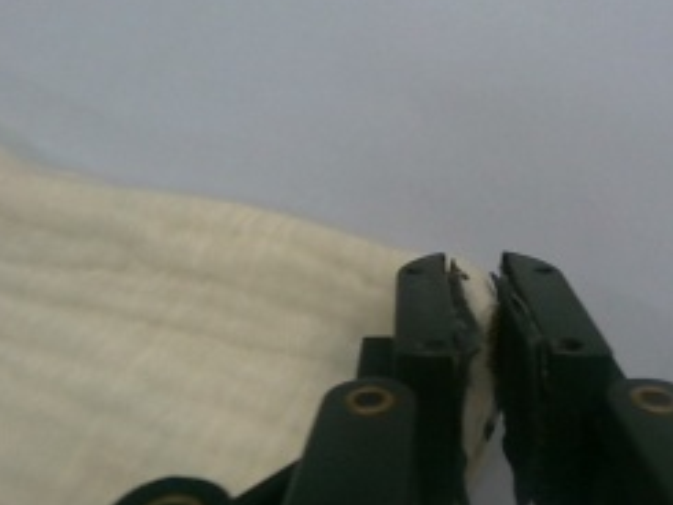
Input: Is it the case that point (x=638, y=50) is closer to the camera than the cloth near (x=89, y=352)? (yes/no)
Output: no
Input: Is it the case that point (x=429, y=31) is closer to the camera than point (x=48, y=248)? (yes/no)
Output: no
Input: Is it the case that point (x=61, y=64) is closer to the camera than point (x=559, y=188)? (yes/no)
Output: no
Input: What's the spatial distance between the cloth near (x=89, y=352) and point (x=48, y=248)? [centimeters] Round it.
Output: 3cm
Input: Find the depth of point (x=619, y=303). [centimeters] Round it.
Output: 12cm
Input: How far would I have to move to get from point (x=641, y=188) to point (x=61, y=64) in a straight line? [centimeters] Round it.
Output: 17cm
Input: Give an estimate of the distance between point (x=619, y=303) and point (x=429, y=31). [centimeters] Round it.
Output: 10cm
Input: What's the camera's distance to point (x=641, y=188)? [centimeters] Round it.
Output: 14cm
